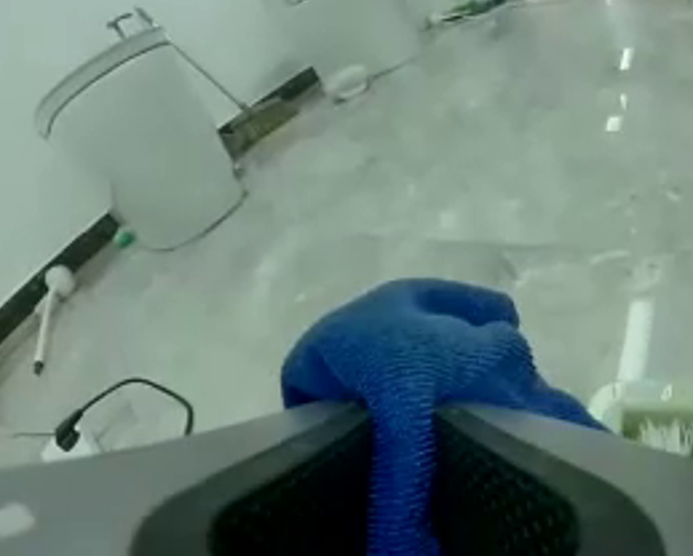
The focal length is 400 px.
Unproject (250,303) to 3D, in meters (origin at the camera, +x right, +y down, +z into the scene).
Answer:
(-0.146, 0.040, 0.624)

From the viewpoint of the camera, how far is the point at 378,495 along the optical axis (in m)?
0.103

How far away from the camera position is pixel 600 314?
0.306 m

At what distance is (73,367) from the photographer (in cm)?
79.8

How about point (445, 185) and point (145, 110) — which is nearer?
point (445, 185)

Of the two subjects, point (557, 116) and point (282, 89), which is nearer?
point (557, 116)

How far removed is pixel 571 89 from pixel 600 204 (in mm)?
351

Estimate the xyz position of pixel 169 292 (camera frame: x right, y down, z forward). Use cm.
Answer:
(-35.6, 3.5, 81.5)

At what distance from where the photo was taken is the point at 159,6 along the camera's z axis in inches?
55.49

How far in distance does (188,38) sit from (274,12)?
0.426m

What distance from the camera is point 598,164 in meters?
0.433

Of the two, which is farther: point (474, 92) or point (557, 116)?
point (474, 92)

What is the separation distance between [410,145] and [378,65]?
0.760 metres

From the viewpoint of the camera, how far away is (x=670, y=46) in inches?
20.43

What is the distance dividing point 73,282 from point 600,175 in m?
1.452

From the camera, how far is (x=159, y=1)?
1405mm

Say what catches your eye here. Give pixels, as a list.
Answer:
- cloth (416, 348)

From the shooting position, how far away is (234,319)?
612 mm
